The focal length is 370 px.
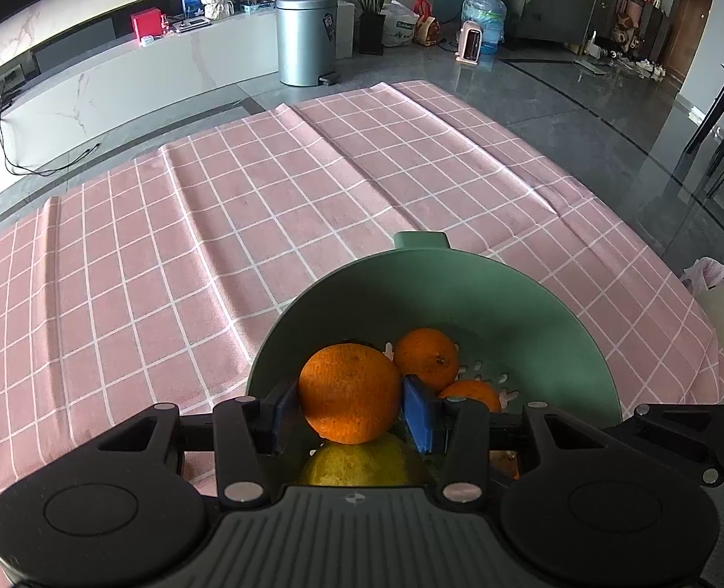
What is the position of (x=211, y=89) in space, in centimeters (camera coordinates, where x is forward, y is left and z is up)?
(132.8, 64.2, 87.7)

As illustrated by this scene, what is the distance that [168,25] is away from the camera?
3.563 ft

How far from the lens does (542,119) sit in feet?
4.57

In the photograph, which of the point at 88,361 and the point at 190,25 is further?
the point at 190,25

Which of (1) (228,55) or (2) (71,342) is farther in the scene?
(1) (228,55)

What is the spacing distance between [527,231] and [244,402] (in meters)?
0.33

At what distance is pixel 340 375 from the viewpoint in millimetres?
140

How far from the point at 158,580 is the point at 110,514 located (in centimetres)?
1.7

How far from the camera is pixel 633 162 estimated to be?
1316 mm

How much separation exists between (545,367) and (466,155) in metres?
0.29

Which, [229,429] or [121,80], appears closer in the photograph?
[229,429]

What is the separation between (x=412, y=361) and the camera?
220 millimetres

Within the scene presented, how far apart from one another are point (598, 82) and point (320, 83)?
7.163 ft

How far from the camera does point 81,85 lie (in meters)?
0.94

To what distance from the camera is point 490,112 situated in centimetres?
135.0

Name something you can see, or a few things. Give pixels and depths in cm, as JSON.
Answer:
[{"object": "desk", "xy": [203, 261], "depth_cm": 29.3}, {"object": "green bowl", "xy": [527, 300], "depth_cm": 21.0}]

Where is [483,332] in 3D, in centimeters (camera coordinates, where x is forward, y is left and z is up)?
(24.1, -8.2, -2.6)

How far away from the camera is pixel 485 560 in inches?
1.67
